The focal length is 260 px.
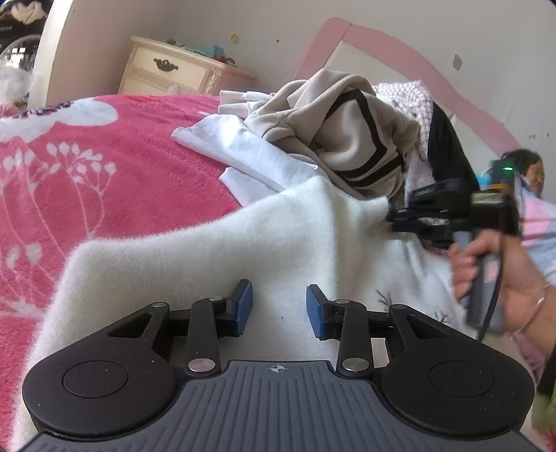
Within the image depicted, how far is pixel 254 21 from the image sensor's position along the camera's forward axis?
3.430ft

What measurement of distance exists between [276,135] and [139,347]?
1.023 ft

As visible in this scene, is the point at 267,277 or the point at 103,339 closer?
the point at 103,339

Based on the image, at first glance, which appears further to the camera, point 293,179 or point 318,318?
point 293,179

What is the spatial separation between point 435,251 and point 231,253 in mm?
345

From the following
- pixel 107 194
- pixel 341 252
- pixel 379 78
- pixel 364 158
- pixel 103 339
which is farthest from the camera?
pixel 379 78

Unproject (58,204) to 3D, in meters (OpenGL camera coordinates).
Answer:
(-0.145, 0.016, -0.125)

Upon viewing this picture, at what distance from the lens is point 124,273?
0.10 m

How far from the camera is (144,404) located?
0.04 metres

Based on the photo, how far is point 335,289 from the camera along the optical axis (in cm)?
17.0

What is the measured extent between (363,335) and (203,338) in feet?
0.17

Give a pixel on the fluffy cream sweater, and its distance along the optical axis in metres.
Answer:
[216, 257], 0.144 metres

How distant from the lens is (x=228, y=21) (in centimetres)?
106.6

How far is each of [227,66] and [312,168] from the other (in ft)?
2.60

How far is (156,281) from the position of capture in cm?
10.9

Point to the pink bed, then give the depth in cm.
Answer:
(103, 180), 16.6 cm

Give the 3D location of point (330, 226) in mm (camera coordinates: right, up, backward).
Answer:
(43, 2, -213)

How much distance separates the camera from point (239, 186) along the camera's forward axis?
0.817ft

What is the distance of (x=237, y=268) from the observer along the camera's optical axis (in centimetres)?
15.0
